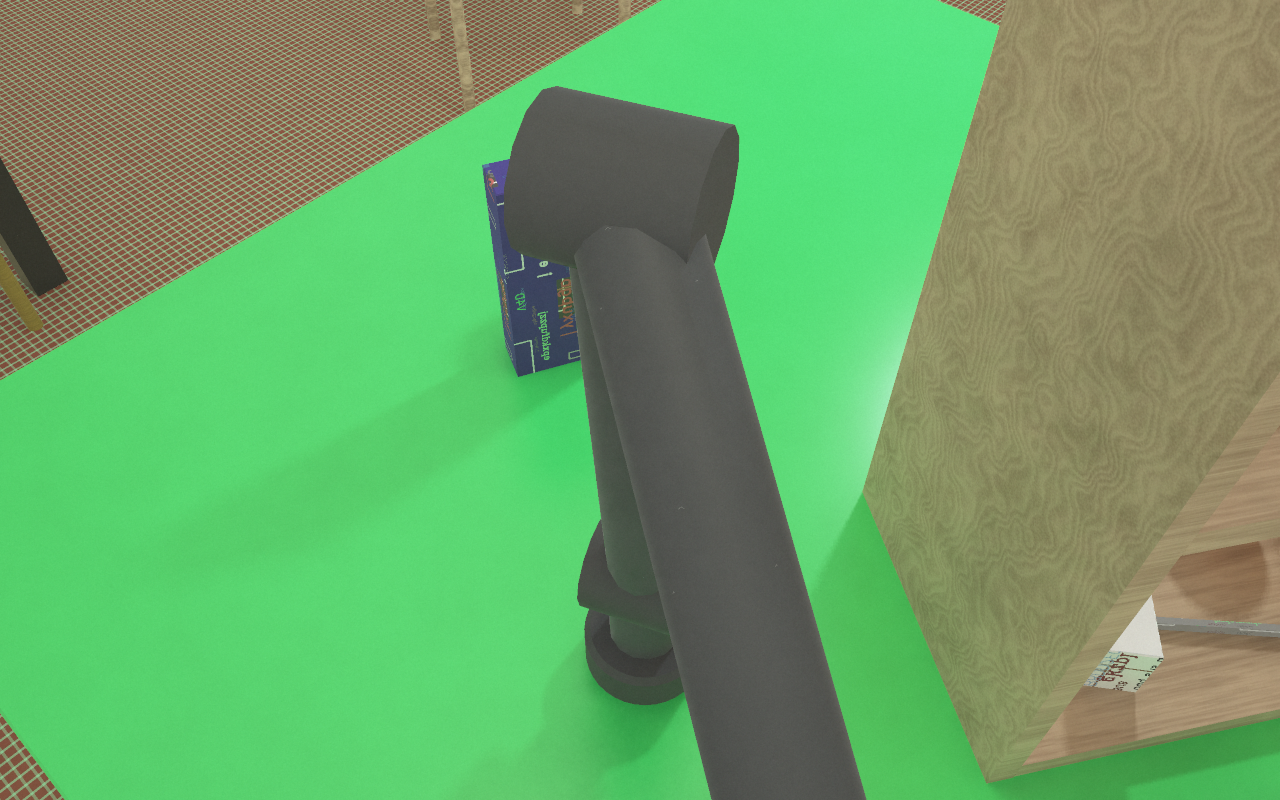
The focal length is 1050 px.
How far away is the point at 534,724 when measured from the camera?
658 mm

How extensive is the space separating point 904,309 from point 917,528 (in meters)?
0.274

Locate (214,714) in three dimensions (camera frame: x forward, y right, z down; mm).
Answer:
(660, -268, 198)

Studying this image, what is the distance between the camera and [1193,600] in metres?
0.699

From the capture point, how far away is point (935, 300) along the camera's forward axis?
602 mm

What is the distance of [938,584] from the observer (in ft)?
2.170

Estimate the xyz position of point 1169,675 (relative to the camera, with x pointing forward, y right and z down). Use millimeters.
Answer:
(664, 335, 174)

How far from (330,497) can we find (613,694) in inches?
10.27

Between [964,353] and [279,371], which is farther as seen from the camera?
[279,371]

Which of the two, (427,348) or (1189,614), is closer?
(1189,614)

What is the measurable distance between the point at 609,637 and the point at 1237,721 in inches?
15.48

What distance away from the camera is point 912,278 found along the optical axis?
0.923 metres

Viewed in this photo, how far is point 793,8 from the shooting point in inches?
47.81

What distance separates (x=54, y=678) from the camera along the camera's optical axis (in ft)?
2.215

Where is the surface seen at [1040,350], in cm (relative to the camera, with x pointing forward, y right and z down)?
(49.7, 19.0, -2.3)

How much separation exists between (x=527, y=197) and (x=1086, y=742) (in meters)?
0.506

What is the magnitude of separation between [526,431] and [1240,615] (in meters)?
0.511

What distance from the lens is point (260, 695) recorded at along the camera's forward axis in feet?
2.194

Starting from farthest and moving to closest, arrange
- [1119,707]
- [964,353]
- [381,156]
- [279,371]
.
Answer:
1. [381,156]
2. [279,371]
3. [1119,707]
4. [964,353]

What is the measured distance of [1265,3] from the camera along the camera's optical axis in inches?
13.05

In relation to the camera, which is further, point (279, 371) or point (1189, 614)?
point (279, 371)

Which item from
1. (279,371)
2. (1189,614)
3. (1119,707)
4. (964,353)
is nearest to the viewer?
(964,353)

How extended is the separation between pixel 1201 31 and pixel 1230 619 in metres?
0.469
